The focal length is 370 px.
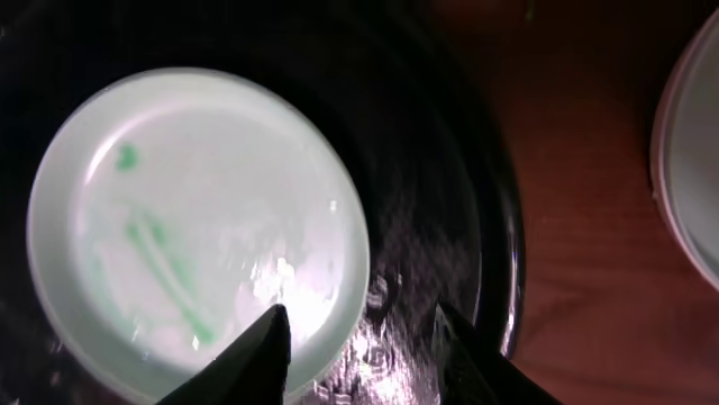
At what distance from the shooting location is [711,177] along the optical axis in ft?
0.557

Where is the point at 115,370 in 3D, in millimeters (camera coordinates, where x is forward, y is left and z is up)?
(217, 145, -102)

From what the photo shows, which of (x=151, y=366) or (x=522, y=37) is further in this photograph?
(x=151, y=366)

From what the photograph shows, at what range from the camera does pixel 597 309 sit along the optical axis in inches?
7.57

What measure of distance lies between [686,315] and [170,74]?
29.6 cm

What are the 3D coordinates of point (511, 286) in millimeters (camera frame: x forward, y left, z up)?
(193, -82, -45)

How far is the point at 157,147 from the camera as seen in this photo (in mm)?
198

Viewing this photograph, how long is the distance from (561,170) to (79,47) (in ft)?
0.856

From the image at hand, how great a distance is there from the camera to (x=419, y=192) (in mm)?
190

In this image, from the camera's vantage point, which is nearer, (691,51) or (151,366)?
(691,51)

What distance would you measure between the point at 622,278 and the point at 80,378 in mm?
323

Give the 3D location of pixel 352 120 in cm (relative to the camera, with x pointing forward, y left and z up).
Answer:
(18.7, 0.2, 4.1)

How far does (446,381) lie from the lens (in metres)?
0.092

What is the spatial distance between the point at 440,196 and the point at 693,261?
0.408ft

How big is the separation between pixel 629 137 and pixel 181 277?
0.249 metres

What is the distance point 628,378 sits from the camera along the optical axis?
19.7 centimetres

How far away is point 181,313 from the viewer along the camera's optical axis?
21.2 cm

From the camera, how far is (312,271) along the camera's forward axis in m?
0.200

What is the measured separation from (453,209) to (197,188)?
0.139 m

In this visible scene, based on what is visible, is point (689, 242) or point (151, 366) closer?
point (689, 242)

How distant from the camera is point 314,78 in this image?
186mm
